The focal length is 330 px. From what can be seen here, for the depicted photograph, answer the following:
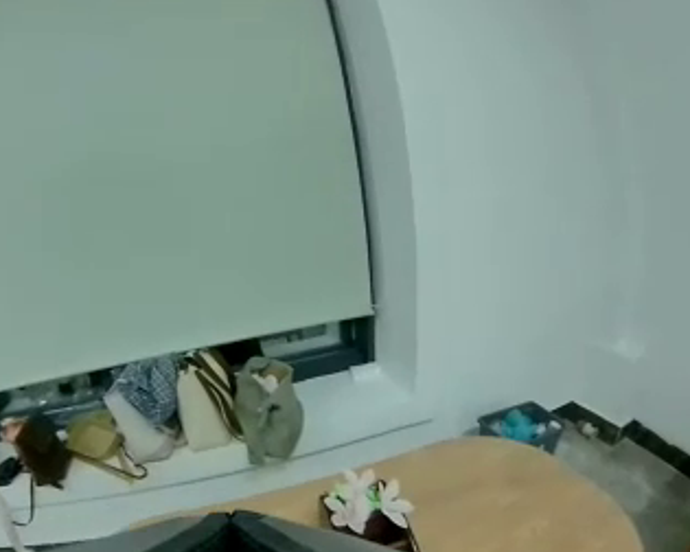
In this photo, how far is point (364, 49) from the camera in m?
0.916

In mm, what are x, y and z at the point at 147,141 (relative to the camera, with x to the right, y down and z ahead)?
(-503, -393, 785)

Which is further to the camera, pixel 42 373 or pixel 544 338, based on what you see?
pixel 544 338

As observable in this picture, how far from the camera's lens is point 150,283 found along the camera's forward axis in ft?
2.688

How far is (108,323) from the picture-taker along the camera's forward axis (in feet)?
2.533

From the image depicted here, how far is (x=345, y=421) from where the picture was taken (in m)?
0.919

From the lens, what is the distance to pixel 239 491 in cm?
73.8

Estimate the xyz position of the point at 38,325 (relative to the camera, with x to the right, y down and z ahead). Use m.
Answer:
(-0.864, 0.105, 0.675)

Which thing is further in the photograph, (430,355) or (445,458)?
(430,355)

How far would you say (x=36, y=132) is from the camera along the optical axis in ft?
2.095

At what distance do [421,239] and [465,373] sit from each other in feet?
1.481

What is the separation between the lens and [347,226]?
1.057 m

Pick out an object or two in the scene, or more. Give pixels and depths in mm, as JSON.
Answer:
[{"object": "table", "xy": [520, 511], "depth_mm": 493}]

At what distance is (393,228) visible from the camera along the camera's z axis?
3.267ft

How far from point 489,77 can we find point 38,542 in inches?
77.42

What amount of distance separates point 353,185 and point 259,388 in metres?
0.669

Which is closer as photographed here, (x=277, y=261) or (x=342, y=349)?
(x=277, y=261)

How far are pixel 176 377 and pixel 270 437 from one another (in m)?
0.295
